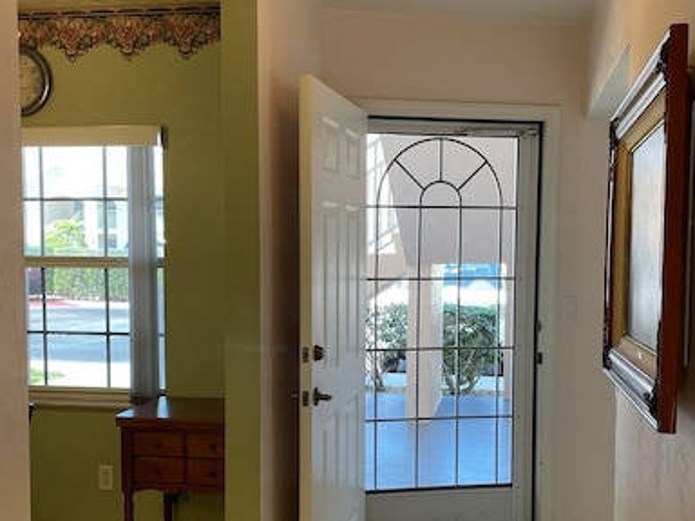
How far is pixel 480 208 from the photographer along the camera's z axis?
4.03m

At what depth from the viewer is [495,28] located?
12.8ft

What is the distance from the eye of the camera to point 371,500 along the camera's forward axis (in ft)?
13.0

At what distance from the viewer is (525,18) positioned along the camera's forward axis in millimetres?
3818

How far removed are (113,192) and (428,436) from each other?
177 centimetres

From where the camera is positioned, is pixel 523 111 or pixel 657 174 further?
pixel 523 111

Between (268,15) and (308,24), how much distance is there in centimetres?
60

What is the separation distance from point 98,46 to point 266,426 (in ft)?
6.04

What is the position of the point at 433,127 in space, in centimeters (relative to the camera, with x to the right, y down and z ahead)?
(38, -58, 395)

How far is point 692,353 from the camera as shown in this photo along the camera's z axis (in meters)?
1.50

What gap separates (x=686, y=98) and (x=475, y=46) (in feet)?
8.12

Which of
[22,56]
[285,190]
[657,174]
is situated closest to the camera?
[657,174]

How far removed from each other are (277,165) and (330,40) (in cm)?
92

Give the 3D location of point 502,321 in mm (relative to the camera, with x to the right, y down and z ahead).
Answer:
(710, 279, 4067)

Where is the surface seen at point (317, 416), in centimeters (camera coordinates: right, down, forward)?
(-10, 54, 304)

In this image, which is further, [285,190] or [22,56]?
[22,56]

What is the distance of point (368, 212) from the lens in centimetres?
395

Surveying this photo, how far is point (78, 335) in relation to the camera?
12.9 feet

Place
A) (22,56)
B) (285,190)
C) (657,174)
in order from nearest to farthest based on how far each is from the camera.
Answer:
(657,174) < (285,190) < (22,56)

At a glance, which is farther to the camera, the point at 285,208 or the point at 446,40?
the point at 446,40

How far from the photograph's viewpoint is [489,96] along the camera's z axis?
389 centimetres

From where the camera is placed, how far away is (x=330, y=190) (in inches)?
125

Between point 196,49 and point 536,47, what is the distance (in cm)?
145
